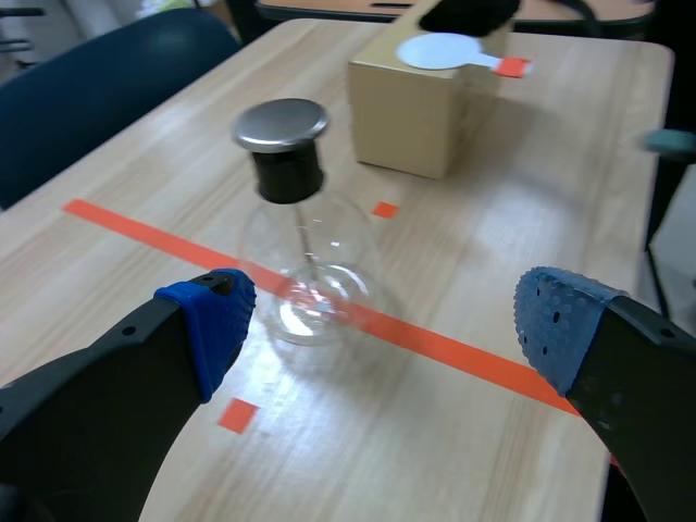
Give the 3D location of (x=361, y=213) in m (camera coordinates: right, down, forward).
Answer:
(0.007, -0.037, 0.280)

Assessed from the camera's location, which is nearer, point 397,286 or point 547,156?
point 397,286

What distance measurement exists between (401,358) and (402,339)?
0.048ft

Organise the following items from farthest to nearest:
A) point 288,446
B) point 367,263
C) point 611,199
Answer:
point 611,199 > point 367,263 > point 288,446

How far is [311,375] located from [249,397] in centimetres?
4.3

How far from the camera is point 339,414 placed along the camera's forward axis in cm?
26.8

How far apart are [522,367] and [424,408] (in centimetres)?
7.0

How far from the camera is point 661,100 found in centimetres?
45.2

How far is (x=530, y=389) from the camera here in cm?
26.4

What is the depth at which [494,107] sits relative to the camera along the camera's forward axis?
48.1 cm

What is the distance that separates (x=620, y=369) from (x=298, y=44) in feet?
2.311

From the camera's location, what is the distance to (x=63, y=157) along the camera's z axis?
1.764ft

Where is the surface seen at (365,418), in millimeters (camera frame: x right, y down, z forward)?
(9, 92, 265)

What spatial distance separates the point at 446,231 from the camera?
363mm

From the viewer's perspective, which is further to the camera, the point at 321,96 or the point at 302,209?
the point at 321,96

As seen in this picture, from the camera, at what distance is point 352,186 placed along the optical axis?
0.418 metres

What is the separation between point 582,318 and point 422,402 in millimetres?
189

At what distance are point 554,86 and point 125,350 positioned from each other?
1.809 ft

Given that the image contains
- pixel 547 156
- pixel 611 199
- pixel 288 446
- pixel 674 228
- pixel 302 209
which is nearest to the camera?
pixel 302 209

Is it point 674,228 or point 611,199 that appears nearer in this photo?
point 611,199

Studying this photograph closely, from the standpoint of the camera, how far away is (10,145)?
1.642 ft

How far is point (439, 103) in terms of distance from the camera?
356 millimetres

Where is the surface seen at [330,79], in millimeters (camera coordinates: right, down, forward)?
(-29, -256, 572)
